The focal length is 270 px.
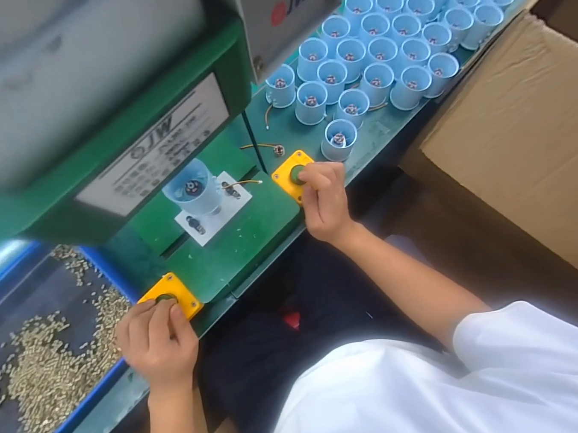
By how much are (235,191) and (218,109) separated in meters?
0.256

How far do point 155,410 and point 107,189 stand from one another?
1.234ft

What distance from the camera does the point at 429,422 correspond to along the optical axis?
25.4 centimetres

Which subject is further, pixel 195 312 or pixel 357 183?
pixel 357 183

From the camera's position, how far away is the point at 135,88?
0.368 ft

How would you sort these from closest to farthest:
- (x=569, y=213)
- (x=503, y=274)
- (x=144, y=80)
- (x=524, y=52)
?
(x=144, y=80) < (x=524, y=52) < (x=569, y=213) < (x=503, y=274)

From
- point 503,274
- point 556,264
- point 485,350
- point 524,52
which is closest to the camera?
point 485,350

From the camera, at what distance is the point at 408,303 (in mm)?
442

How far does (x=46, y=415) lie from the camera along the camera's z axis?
37.9 centimetres

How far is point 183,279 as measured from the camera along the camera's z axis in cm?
37.5

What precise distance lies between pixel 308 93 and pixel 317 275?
0.348 meters

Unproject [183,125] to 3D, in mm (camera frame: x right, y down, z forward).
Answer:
(-49, -42, 127)

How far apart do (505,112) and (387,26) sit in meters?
0.263

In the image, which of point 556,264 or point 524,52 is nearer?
point 524,52

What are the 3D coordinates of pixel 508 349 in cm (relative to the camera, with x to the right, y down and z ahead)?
(23.4, 14.2, 28.9)

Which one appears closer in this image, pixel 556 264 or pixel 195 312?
pixel 195 312

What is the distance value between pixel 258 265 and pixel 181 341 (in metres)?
0.152

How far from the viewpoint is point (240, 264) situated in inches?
14.85

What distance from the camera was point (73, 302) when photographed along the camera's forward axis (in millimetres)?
420

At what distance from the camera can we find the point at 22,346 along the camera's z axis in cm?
40.8

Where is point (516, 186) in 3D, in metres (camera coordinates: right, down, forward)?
(0.521, -0.068, 0.623)

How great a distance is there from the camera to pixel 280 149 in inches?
19.03

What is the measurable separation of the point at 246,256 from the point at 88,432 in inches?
24.53
